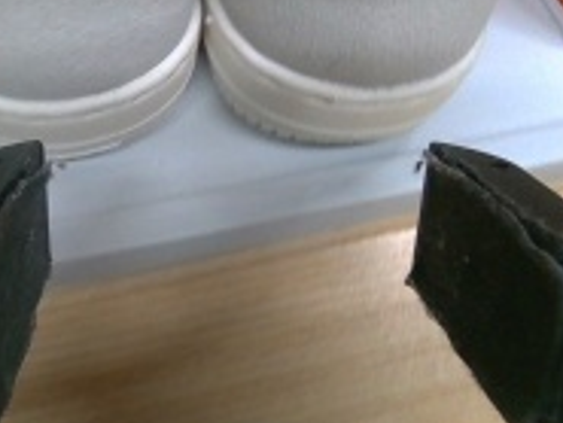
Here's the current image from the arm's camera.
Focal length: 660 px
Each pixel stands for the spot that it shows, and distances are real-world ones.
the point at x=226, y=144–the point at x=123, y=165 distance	2.3 centimetres
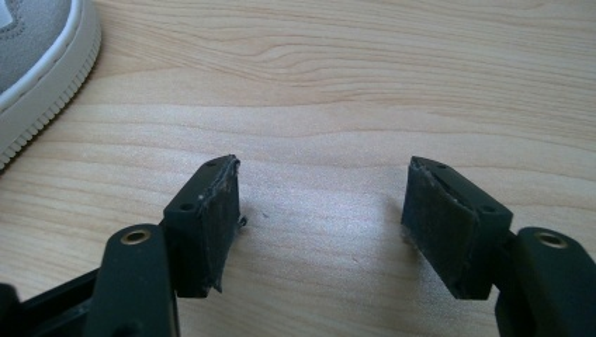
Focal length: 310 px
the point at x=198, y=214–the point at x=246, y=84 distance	8.8 centimetres
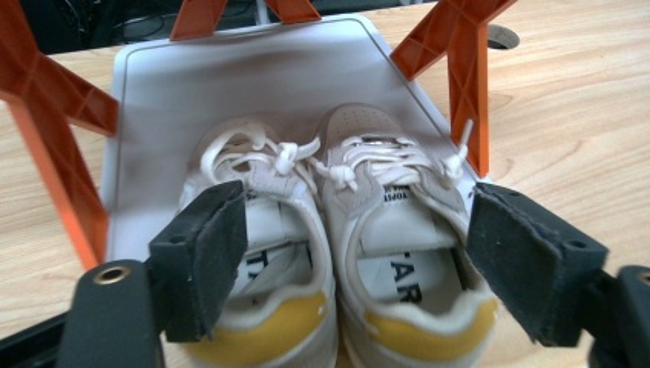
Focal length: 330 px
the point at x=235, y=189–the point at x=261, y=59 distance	23.4 centimetres
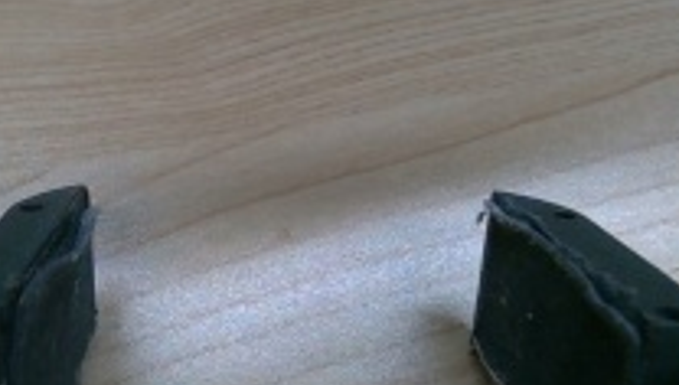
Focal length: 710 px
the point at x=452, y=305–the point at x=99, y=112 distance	6.8 centimetres
